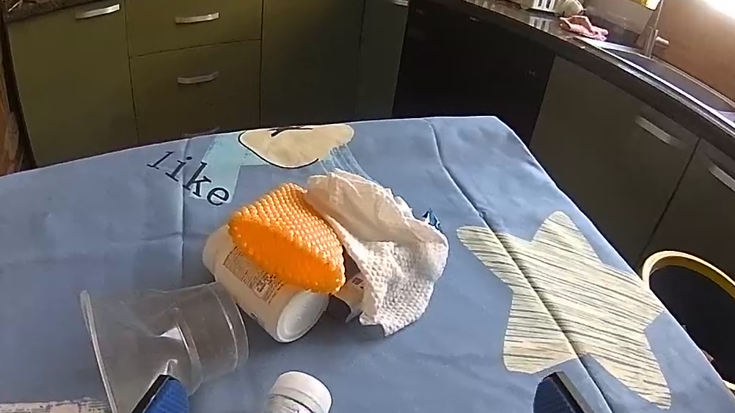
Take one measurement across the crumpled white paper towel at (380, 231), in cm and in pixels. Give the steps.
True span ~ 10.7 cm
Edges: (361, 175), (411, 323)
Span in pixels = sqrt((411 - 361)**2 + (323 - 175)**2) = 156 px
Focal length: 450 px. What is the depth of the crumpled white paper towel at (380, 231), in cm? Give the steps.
Depth = focal length * true span / span in pixels = 450 * 10.7 / 156 = 30.9 cm
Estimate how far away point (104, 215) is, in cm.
34.1
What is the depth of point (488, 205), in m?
0.421
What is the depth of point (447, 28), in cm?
117.0
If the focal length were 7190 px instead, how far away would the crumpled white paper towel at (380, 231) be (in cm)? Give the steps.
Depth = focal length * true span / span in pixels = 7190 * 10.7 / 156 = 493.2 cm
